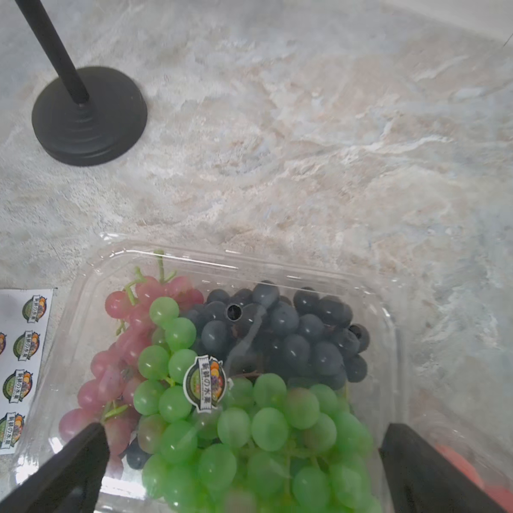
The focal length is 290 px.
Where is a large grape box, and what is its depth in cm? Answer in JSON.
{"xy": [290, 328], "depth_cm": 17.7}
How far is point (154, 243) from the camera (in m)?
0.26
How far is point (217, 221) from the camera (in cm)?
27.3
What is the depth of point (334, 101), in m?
0.32
